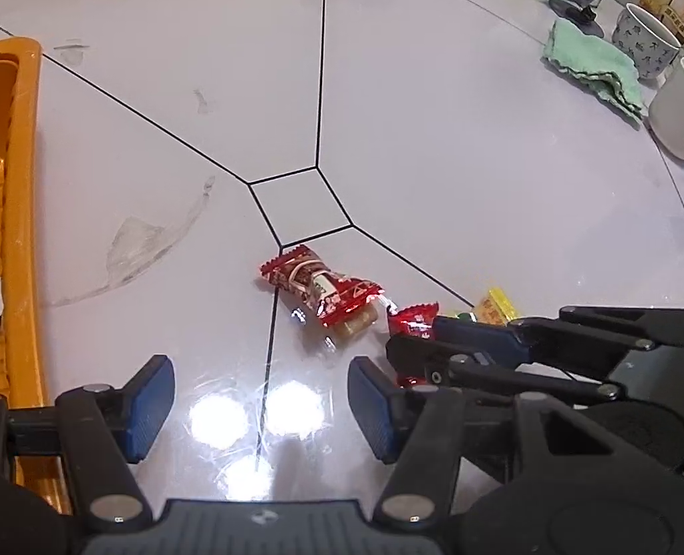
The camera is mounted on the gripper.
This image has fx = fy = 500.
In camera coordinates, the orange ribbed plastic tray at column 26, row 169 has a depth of 7 inches.
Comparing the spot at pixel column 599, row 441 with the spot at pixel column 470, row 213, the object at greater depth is the spot at pixel column 470, row 213.
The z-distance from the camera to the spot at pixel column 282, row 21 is 14 inches.
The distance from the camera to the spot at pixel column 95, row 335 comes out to 8 inches.
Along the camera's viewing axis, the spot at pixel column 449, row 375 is 7 inches out.
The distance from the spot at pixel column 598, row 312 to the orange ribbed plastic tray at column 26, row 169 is 10 inches.
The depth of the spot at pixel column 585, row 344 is 7 inches.
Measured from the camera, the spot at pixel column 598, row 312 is 8 inches away.
